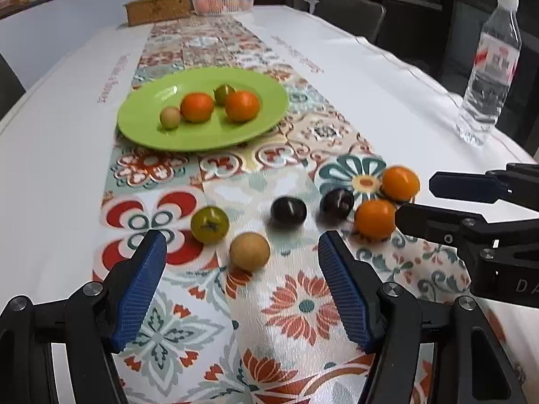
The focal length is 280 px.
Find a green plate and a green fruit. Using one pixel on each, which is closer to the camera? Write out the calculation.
Green plate: at (200, 138), depth ≈ 29.4 cm
Green fruit: at (209, 224), depth ≈ 19.1 cm
Depths: 19.1 < 29.4
Answer: green fruit
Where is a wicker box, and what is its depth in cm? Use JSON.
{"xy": [157, 12], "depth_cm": 91.7}
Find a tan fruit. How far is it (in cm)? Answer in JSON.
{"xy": [250, 252], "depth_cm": 17.3}
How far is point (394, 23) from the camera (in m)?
1.79
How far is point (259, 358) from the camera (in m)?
0.14
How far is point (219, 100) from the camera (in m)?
0.35
